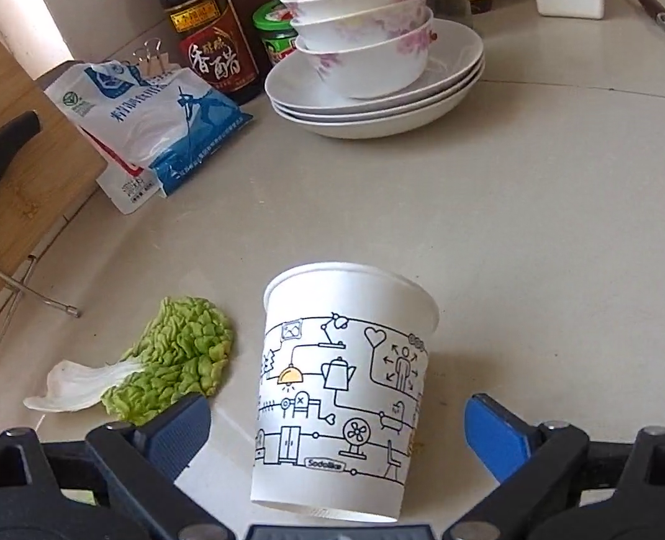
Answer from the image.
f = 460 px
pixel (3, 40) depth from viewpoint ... 37 cm
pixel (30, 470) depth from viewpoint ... 7 cm
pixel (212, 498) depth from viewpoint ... 19 cm
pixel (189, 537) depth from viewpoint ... 6 cm
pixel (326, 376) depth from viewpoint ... 12 cm
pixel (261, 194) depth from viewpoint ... 34 cm
